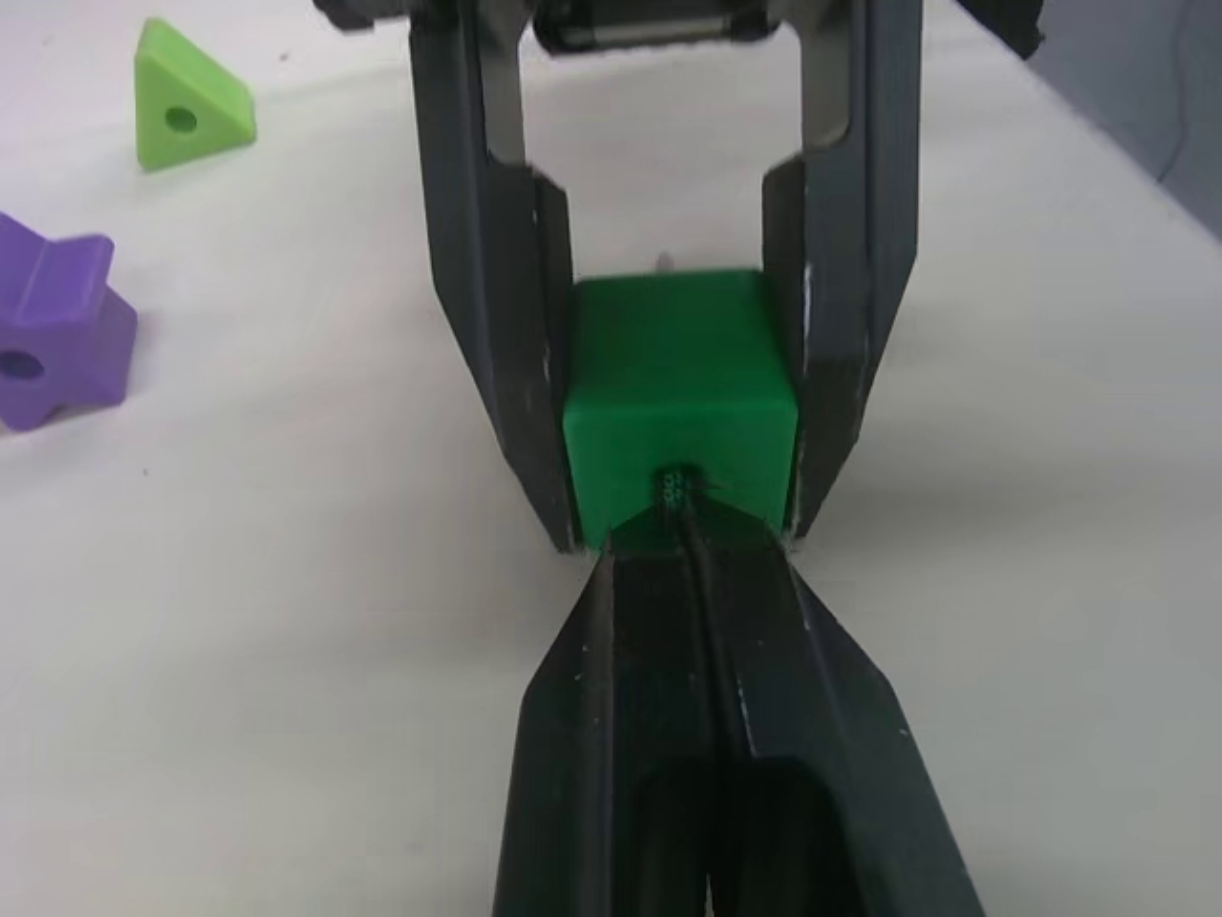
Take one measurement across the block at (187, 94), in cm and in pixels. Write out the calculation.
Physical span: about 3.1 cm
Endpoints: (136, 94), (249, 94)
Span in the image = 249 - 136 = 113 px
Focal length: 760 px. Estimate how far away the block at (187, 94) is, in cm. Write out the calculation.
Depth = focal length * physical span / span in the image = 760 * 3.1 / 113 = 20.8 cm
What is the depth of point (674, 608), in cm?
6.9
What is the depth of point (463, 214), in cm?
8.8
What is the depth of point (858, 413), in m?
0.092
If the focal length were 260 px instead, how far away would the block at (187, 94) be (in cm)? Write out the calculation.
Depth = focal length * physical span / span in the image = 260 * 3.1 / 113 = 7.1 cm
